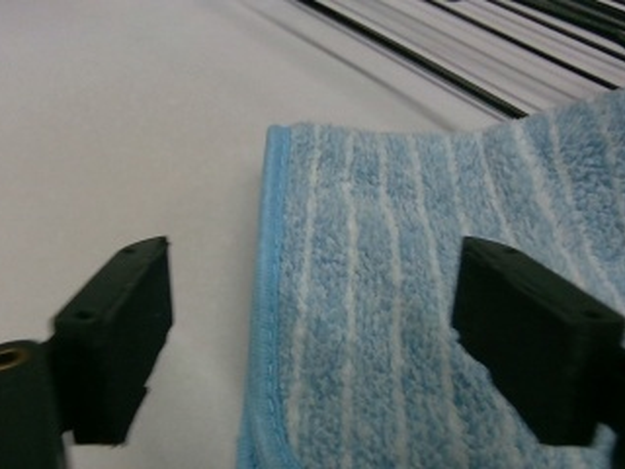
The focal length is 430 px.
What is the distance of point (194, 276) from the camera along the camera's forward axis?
0.153m

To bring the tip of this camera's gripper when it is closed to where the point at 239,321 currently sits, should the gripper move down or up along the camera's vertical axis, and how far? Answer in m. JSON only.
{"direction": "down", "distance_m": 0.023}

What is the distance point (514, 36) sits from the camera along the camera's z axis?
0.782ft

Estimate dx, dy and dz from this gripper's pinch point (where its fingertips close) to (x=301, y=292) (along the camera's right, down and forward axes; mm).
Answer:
(-2, 13, 28)

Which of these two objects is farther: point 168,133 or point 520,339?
point 168,133

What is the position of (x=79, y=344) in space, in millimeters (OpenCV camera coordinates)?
(-35, 16, 60)

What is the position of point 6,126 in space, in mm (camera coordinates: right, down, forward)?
(-149, -53, 194)

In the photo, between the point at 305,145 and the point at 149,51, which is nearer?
the point at 305,145

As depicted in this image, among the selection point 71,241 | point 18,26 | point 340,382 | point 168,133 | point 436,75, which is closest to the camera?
point 340,382

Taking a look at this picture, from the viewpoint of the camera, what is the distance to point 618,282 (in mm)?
142

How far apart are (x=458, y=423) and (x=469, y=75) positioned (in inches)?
6.62

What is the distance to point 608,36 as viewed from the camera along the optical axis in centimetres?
23.8

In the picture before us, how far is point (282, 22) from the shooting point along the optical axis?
24.3 cm

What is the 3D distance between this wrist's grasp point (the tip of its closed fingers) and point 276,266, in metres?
0.035

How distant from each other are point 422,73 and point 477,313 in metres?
0.164

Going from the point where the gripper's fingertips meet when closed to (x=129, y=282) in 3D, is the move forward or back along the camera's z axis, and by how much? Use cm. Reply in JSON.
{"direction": "back", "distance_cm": 4.0}

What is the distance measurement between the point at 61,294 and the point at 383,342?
115 millimetres

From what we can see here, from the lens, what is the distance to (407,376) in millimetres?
129

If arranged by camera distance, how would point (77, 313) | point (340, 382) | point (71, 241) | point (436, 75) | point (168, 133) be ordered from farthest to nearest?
point (436, 75)
point (168, 133)
point (71, 241)
point (340, 382)
point (77, 313)

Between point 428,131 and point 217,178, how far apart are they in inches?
3.80

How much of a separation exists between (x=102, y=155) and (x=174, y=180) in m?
0.039

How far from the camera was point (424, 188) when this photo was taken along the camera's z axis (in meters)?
0.169

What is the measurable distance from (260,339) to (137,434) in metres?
0.046

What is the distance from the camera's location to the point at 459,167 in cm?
17.3

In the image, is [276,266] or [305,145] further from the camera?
[305,145]

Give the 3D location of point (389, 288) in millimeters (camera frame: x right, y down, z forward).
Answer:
(25, 18, 143)

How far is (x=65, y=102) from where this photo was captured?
0.666 ft
